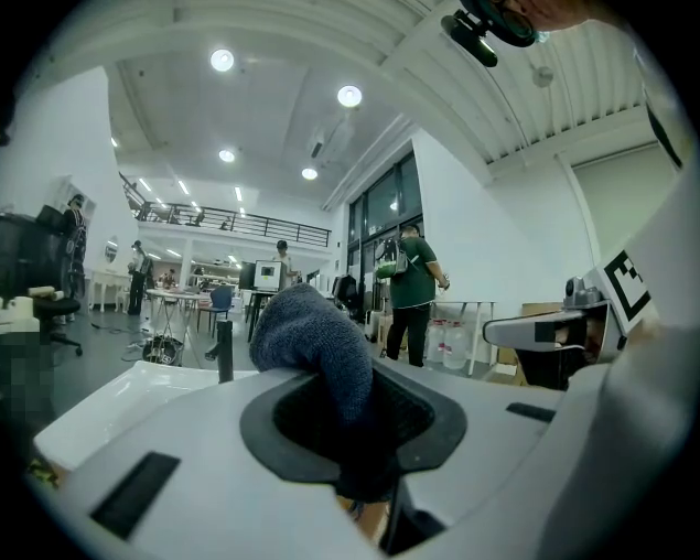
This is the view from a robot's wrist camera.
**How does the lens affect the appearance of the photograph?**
The image has strong wide-angle distortion, with curved lines and dark, rounded corners.

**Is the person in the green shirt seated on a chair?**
No, the person is standing.

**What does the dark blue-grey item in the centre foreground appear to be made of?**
It appears to be made of a soft, textured fabric similar to towelling.

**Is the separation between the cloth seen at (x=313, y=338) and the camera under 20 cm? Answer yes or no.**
Yes

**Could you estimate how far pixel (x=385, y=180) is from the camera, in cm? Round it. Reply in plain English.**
That's 442 cm.

